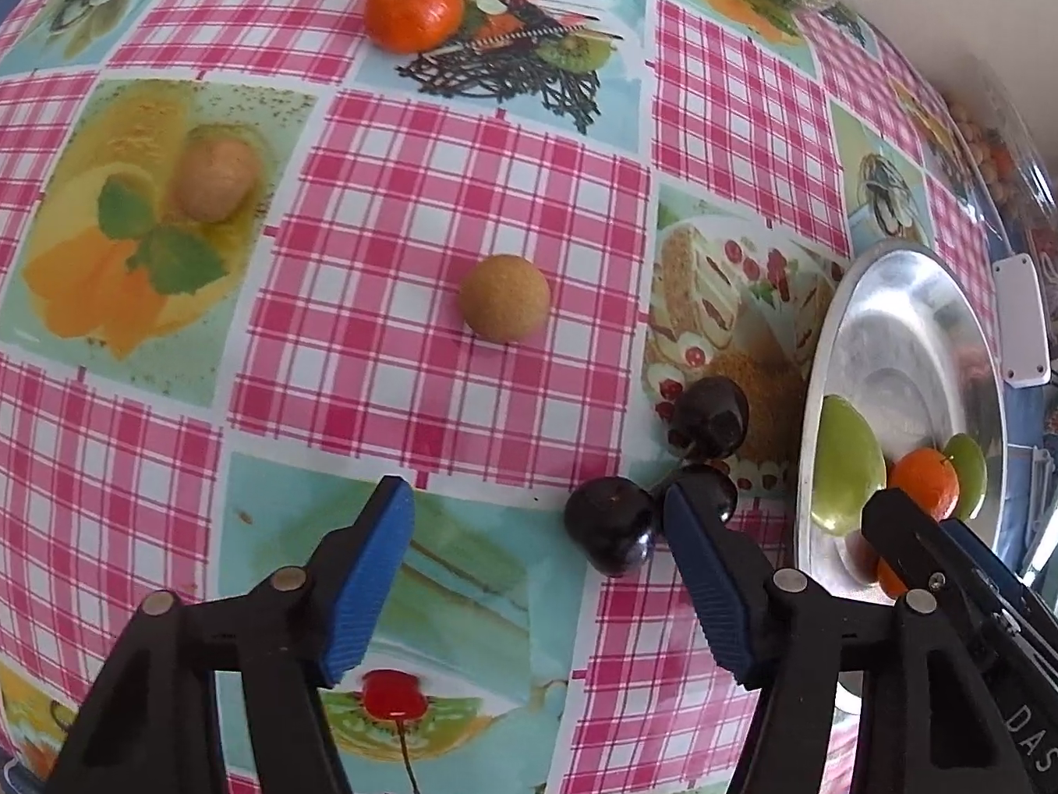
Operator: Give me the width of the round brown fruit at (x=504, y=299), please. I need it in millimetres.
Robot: Approximately 26 mm.
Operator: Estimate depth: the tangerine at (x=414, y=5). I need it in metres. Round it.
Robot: Approximately 0.13 m.
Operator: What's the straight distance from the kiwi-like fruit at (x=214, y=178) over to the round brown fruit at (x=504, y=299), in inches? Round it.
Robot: Approximately 4 in.
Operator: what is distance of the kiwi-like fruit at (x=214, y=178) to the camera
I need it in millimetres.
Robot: Approximately 110 mm.
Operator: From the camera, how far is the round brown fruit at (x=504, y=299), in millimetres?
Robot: Approximately 129 mm.
